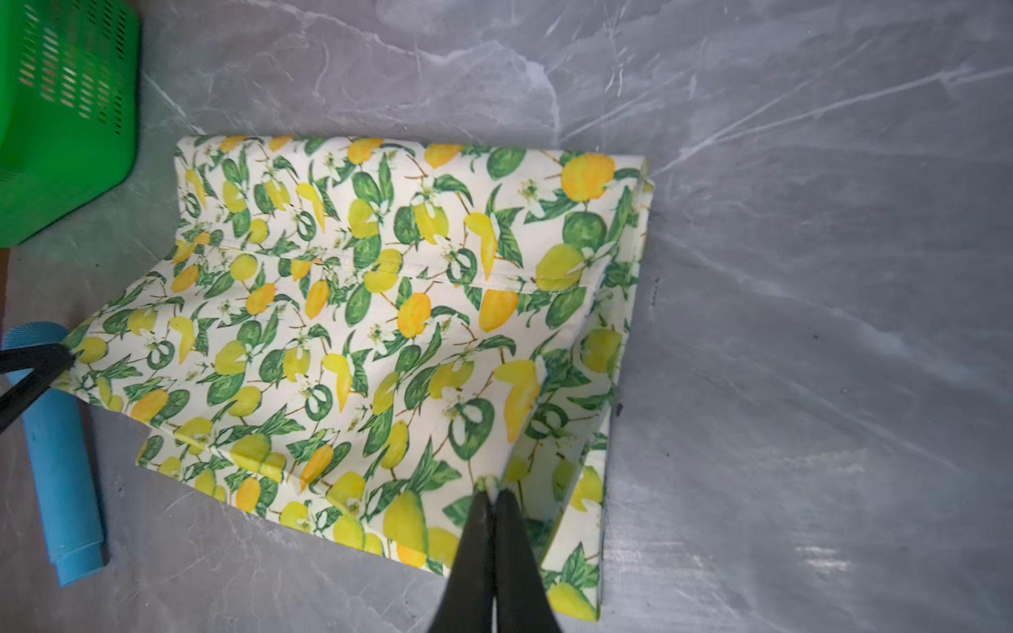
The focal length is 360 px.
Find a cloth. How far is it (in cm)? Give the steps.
Position in the image: (360, 354)
Edges: (324, 537), (375, 139)
Apparent size = sqrt((375 - 324)^2 + (537 - 139)^2) = 401 px
Physical size ≈ 22.3 cm
Distance from the camera = focal length * physical size / apparent size = 360 * 22.3 / 401 = 20.0 cm
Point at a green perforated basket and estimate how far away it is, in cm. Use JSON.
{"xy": [75, 27], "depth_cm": 33.1}
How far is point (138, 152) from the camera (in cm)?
37.4
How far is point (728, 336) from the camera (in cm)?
15.6
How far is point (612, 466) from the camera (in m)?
0.17
